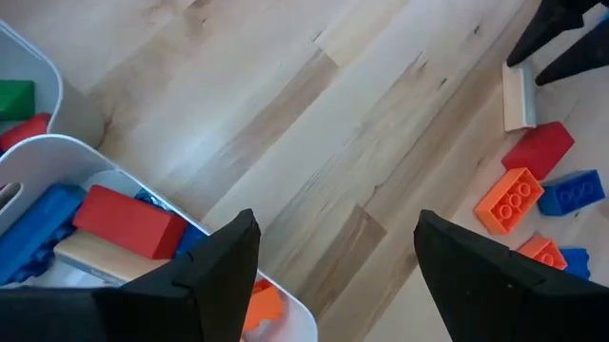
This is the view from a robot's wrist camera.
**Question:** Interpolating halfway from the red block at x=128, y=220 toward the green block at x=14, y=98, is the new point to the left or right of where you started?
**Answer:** left

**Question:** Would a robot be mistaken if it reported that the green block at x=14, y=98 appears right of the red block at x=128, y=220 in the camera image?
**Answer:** yes

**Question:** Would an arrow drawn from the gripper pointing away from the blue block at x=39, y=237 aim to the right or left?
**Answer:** right

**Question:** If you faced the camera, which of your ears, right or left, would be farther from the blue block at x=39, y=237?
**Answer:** left

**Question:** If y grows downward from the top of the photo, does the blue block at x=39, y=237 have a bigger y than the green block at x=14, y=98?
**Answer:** yes

